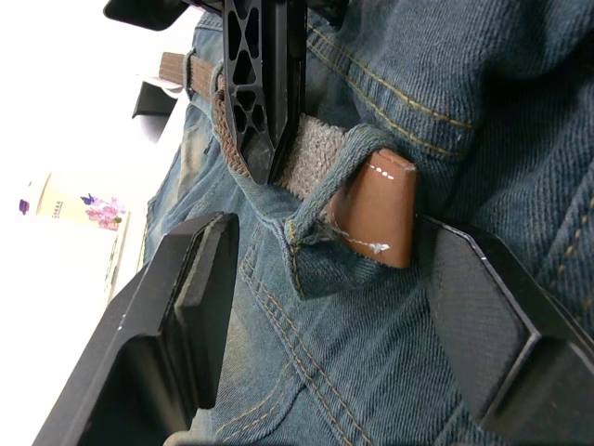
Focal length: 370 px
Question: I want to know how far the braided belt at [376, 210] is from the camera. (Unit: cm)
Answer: 9.4cm

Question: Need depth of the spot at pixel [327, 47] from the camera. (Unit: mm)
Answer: 161mm

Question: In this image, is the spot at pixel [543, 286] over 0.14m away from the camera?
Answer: nope

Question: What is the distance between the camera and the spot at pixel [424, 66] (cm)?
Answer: 9.3cm

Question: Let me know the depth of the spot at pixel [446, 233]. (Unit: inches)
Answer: 3.8in

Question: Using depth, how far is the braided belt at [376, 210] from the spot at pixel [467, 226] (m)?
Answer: 0.024m

